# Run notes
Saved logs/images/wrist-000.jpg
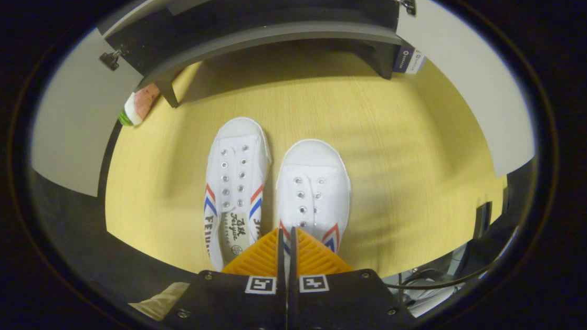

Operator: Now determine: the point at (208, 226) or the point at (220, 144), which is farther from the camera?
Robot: The point at (220, 144)
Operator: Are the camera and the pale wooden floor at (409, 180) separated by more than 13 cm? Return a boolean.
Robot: True
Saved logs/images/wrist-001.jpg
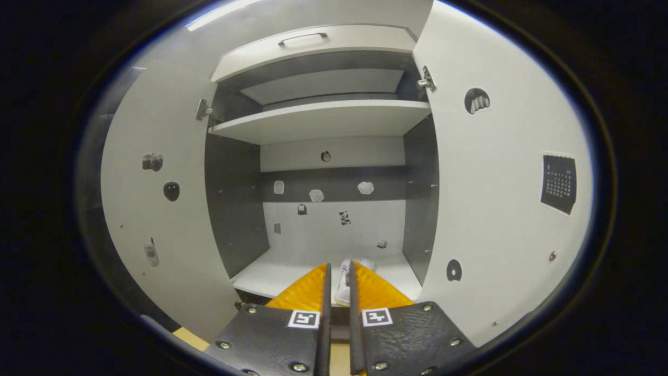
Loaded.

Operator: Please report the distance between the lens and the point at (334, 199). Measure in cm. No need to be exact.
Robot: 56 cm
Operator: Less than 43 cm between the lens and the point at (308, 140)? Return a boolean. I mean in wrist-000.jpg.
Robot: True
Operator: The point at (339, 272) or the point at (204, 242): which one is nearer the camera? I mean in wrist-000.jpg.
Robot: The point at (339, 272)
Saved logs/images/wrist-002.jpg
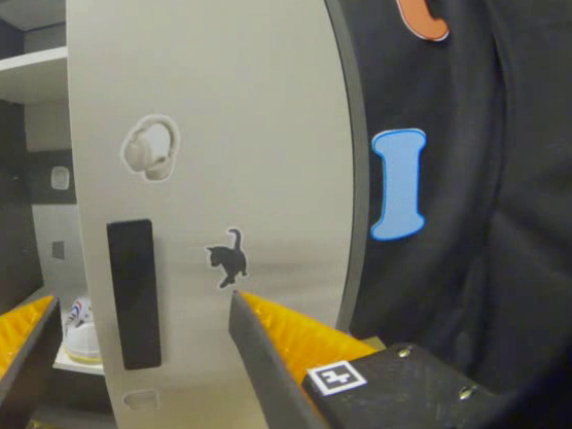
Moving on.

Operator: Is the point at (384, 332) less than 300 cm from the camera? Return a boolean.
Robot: True
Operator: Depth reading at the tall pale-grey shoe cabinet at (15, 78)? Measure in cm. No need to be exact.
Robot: 29 cm
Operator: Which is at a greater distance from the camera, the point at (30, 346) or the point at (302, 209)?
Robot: The point at (302, 209)
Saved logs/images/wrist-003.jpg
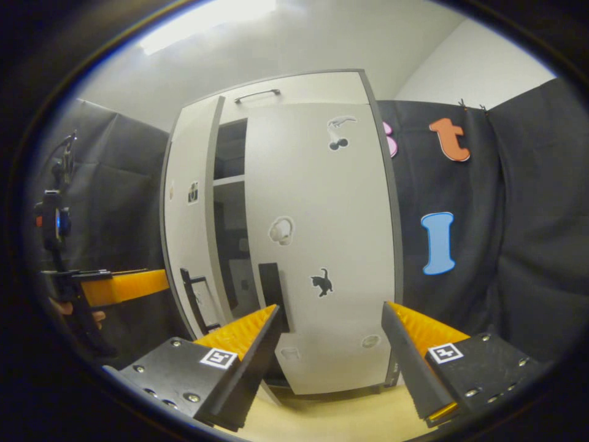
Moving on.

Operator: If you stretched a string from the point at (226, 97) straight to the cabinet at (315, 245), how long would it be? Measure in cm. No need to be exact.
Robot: 50 cm
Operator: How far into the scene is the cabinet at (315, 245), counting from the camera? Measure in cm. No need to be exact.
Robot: 34 cm
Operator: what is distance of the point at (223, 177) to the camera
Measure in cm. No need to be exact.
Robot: 70 cm
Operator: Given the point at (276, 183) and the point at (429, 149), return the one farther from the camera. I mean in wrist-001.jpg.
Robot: The point at (276, 183)
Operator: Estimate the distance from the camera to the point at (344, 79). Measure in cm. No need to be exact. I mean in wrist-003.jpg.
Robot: 36 cm
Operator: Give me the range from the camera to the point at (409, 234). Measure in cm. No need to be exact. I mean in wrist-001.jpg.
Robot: 47 cm
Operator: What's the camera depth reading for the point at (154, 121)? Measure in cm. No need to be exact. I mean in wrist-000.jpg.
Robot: 30 cm
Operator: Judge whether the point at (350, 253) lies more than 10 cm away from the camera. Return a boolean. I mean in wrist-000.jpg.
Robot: True
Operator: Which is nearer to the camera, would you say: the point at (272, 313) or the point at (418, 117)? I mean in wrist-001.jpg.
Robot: The point at (272, 313)
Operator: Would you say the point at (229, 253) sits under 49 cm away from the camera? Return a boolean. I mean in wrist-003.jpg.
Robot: False
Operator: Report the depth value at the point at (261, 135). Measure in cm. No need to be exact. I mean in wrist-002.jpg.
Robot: 27 cm
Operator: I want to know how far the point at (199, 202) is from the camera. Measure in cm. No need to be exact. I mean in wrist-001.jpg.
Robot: 28 cm
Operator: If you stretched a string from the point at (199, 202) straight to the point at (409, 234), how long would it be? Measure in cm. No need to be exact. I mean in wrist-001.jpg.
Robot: 56 cm
